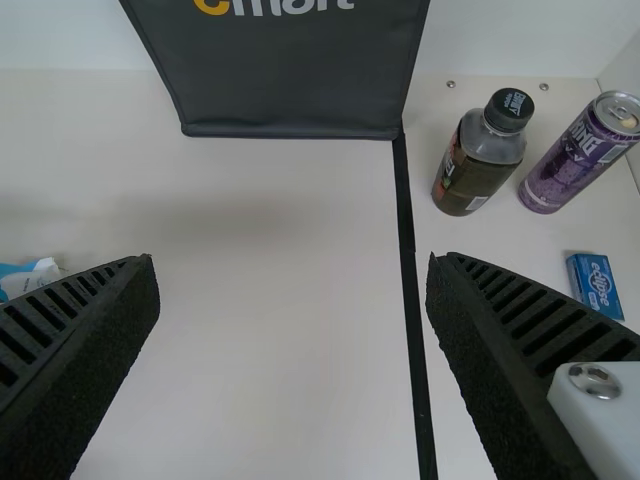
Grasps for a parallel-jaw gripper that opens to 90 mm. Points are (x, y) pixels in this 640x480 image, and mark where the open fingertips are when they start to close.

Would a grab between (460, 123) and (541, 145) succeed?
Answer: Yes

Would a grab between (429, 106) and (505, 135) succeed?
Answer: No

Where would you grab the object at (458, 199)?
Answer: [[465, 107], [528, 150]]

